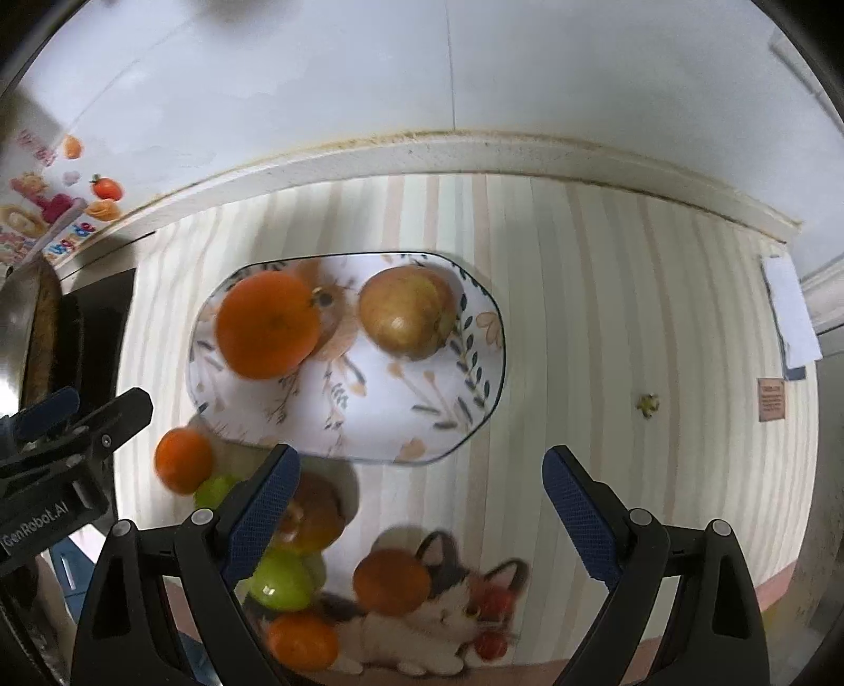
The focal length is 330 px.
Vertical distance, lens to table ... 25.1 centimeters
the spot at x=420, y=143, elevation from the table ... 4.1 centimeters
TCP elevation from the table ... 11.8 centimeters
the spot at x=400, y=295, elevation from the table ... 6.8 centimeters
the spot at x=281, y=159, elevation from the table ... 4.3 centimeters
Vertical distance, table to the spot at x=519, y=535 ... 0.0 centimeters
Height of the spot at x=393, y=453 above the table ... 2.4 centimeters
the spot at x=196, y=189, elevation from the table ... 4.1 centimeters
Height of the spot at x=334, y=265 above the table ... 2.4 centimeters
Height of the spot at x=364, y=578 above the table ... 3.9 centimeters
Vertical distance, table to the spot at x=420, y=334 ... 5.7 centimeters
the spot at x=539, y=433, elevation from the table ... 0.0 centimeters
